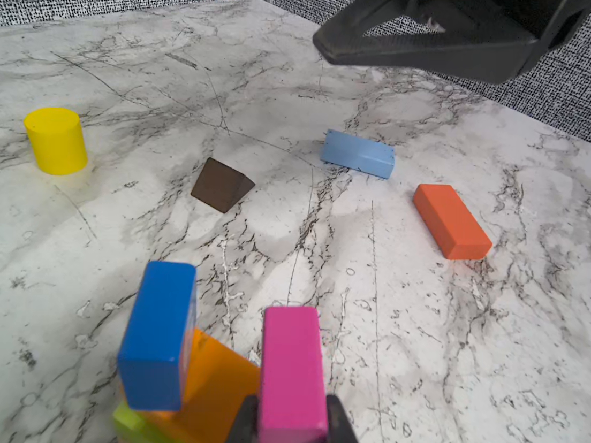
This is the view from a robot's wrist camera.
<question>Work out how far the orange slab located at 215,392 is from the camera's viewpoint. (Unit: inches) A rough figure will do. Write numbers in words.</question>
<answer>four inches</answer>
<question>Does the brown wedge located at 221,184 measure less than 0.5 inches from side to side? (yes/no)</question>
<answer>no</answer>
<question>Can you measure the green block located at 149,436 to the brown wedge located at 221,184? (Unit: inches) A rough figure will do. Write numbers in words.</question>
<answer>six inches</answer>
